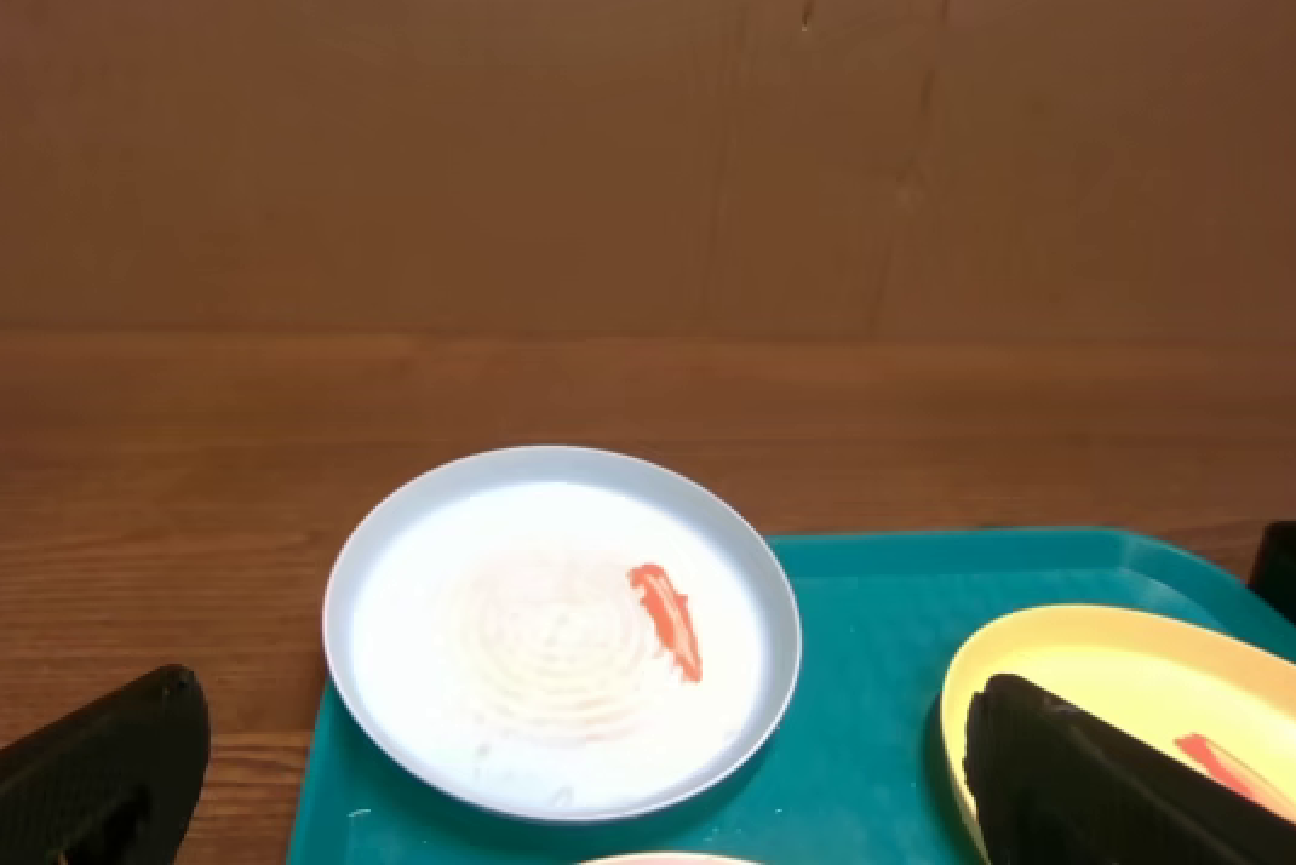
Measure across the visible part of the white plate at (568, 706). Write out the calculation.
True span ≈ 17.9 cm
Edge pixels: (323, 633), (798, 633)
Apparent span = 798 − 323 = 475 px
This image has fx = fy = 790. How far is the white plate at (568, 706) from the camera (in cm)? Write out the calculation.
Depth = focal length × true span / apparent span = 790 × 17.9 / 475 = 29.8 cm
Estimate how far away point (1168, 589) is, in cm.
37.9
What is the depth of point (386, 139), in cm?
53.8
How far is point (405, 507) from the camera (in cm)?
34.2
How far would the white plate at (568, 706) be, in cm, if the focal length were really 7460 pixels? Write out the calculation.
Depth = focal length × true span / apparent span = 7460 × 17.9 / 475 = 281.1 cm
